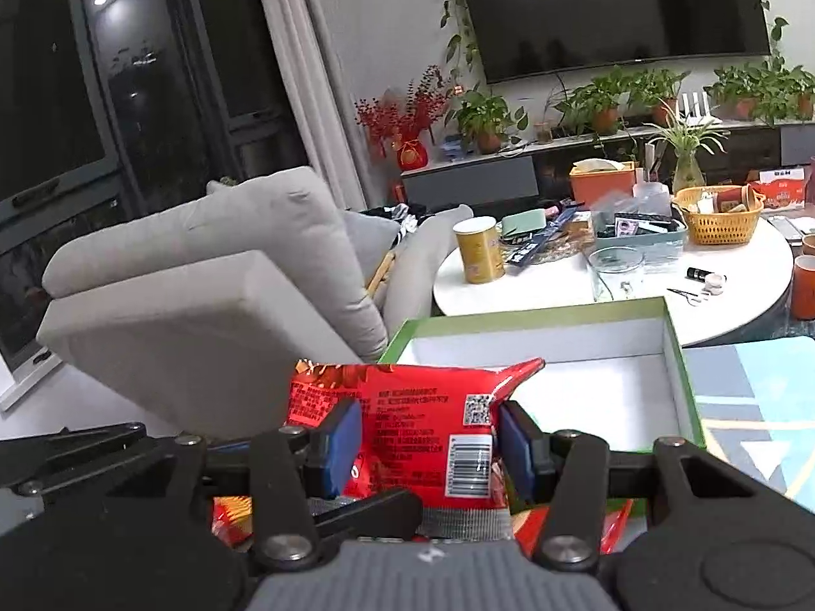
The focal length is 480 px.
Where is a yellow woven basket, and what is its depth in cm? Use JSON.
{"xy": [720, 217], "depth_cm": 78.0}
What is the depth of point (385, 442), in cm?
13.7
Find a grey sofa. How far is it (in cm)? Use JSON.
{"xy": [199, 281], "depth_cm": 53.2}
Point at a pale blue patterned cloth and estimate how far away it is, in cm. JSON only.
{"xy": [807, 415], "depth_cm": 30.0}
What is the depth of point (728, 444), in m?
0.315
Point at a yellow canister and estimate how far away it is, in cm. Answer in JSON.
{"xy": [480, 249], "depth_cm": 92.7}
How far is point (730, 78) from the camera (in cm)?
191.6
